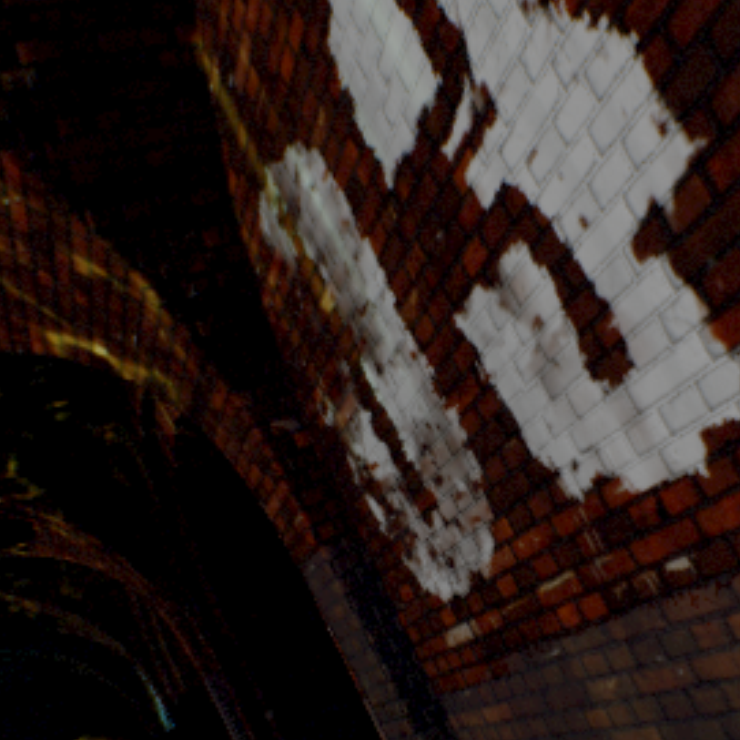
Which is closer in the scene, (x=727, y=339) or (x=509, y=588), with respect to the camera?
(x=727, y=339)

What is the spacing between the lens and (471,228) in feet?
8.78

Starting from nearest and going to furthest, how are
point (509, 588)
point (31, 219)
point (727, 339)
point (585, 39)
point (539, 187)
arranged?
point (727, 339), point (585, 39), point (539, 187), point (509, 588), point (31, 219)

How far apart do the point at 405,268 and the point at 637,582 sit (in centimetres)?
133

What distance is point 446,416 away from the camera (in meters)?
3.14

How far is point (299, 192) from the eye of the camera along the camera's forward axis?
145 inches

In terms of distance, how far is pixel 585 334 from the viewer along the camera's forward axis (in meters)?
2.33

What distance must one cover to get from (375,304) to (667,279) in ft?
4.95

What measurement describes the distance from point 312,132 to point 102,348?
84.4 inches

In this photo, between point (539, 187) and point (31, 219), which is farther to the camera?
point (31, 219)

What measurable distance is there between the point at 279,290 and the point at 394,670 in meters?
1.86

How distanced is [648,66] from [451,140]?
798 mm

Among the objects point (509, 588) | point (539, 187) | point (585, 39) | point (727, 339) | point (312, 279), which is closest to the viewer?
point (727, 339)

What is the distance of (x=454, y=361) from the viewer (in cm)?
298

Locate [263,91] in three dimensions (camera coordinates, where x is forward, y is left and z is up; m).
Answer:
(3.69, 0.38, 1.04)

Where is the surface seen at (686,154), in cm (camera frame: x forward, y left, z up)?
(189, -68, 45)

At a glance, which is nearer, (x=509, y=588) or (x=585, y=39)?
(x=585, y=39)

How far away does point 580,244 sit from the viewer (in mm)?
2261

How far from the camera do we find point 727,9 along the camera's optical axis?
1.72m

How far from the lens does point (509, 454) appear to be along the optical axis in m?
2.84

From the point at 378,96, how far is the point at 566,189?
910mm

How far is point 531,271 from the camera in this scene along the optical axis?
2.47 m

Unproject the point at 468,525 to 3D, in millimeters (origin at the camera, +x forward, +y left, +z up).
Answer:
(3234, -381, -597)
